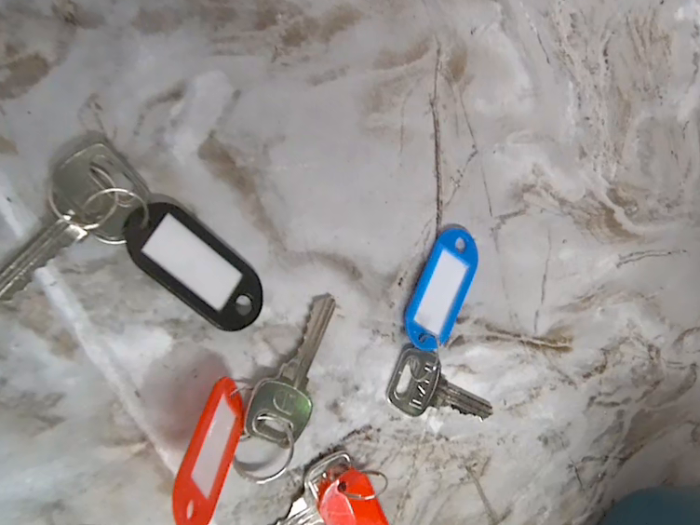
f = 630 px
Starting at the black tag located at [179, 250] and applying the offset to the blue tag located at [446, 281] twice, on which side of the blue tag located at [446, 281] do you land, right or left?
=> right
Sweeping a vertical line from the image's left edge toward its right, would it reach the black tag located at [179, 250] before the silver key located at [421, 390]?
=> yes
